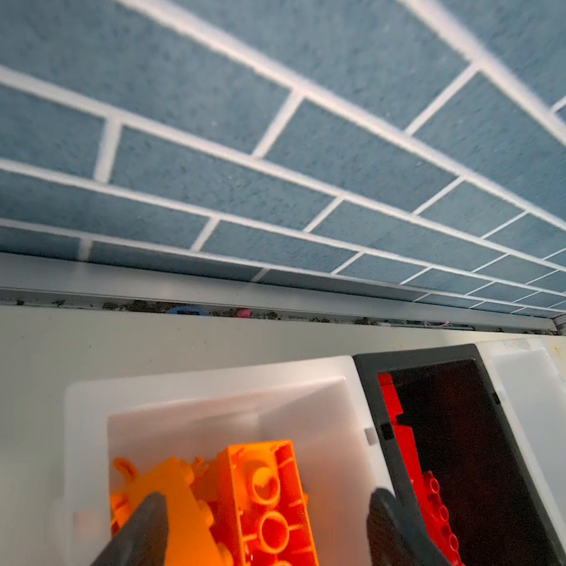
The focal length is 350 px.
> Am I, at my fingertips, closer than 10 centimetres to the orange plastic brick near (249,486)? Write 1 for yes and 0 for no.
1
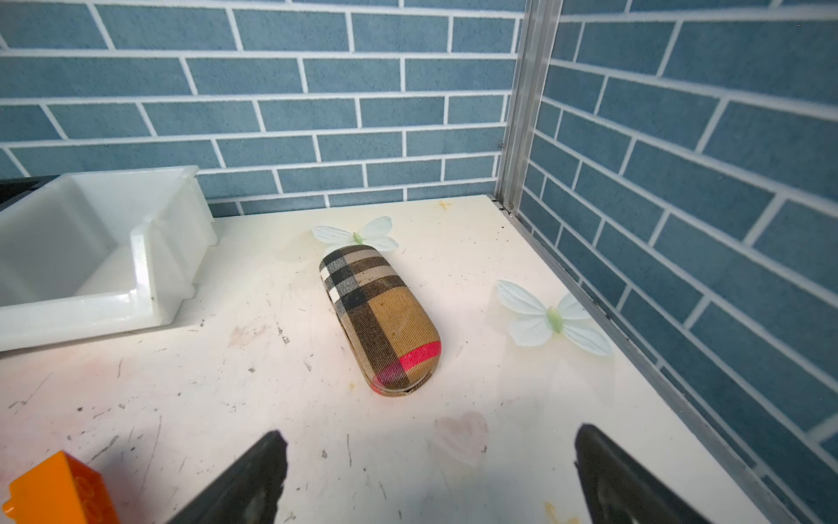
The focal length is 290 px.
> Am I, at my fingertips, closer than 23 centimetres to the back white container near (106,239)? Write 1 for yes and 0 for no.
0
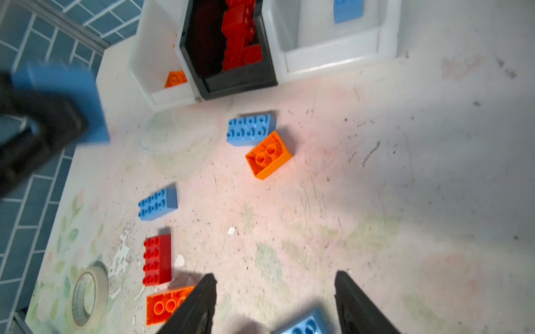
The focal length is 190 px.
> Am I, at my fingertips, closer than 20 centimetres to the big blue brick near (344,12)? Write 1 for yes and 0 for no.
0
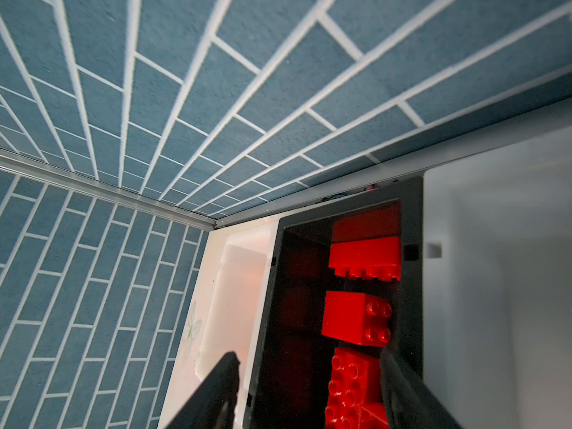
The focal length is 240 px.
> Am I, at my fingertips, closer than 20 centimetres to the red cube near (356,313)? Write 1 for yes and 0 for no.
1
